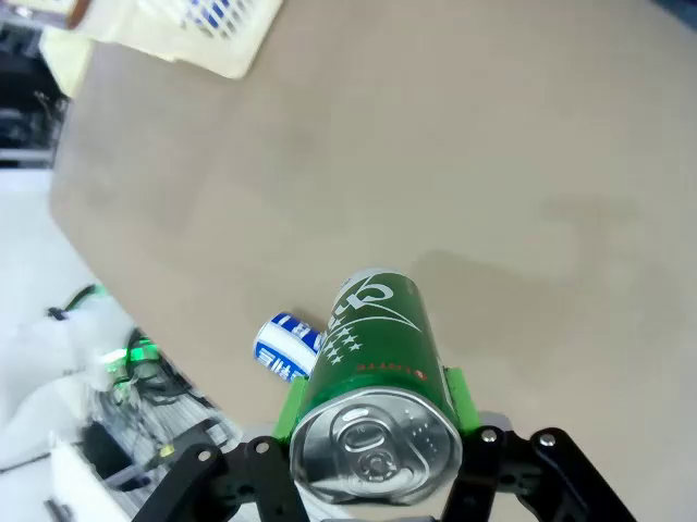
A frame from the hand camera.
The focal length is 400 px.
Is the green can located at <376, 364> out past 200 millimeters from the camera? no
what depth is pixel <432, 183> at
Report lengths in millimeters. Pixel <432, 183> sits about 290 millimeters away.
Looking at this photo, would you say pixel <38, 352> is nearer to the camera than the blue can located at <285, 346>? no
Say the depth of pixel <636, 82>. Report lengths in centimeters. Close to 20.2 centimeters.
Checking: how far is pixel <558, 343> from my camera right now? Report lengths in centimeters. It's 27.3 centimeters away.
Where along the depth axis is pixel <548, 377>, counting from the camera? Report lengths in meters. Around 0.280 meters.
